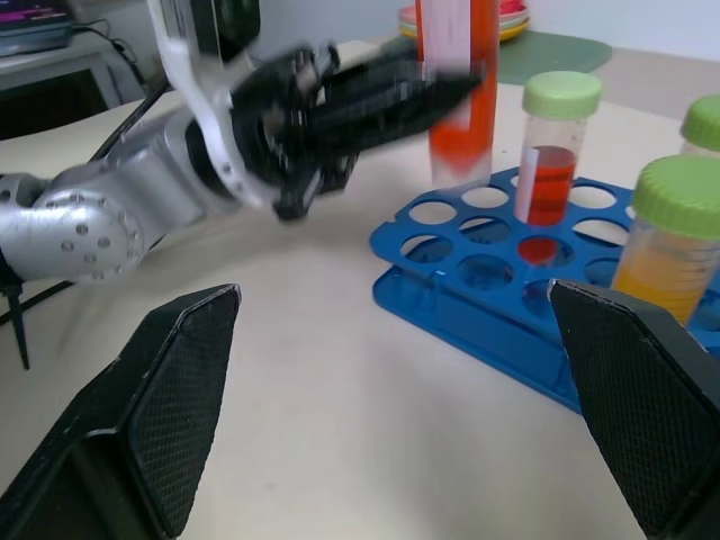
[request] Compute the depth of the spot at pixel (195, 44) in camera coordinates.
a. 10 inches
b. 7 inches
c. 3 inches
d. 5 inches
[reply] b
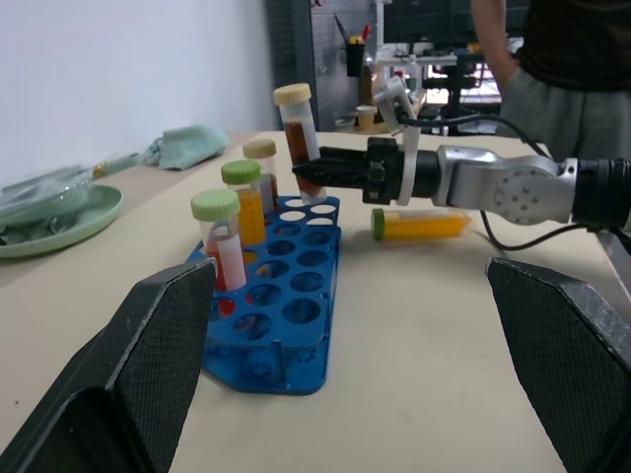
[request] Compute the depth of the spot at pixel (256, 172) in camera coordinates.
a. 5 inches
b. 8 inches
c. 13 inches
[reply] c
